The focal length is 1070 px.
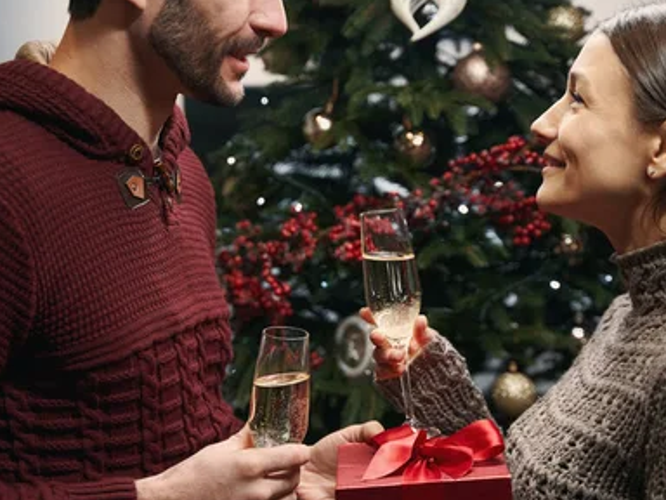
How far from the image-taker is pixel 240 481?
1386 mm

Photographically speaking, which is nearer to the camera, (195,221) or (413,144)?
(195,221)

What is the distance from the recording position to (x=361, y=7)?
2.93m

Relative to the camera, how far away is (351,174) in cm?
318

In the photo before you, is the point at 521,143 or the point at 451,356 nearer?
the point at 451,356

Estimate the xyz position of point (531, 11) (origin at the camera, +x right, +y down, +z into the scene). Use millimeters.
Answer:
(555, -667, 3018)

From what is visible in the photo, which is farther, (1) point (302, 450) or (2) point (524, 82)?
(2) point (524, 82)

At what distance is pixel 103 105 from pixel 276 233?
149 cm

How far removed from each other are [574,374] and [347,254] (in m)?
1.20

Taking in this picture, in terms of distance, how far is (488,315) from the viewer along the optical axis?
9.98 ft

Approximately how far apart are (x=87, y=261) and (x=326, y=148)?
5.59ft

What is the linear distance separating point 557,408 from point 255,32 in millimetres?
734

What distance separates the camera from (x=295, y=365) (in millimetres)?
1488

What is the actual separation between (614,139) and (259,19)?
1.81 feet

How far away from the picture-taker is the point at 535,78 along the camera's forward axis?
121 inches

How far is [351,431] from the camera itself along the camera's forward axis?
71.2 inches

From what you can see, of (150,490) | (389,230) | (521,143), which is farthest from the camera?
(521,143)

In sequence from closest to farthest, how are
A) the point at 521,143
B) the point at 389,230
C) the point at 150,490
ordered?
the point at 150,490 → the point at 389,230 → the point at 521,143

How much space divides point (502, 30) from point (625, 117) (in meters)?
1.45

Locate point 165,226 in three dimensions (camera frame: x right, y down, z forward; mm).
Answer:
(-254, -35, 1627)

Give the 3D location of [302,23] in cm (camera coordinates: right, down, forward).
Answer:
(-9, -64, 307)

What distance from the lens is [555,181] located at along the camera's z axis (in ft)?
5.36

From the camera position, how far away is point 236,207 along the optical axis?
312 centimetres
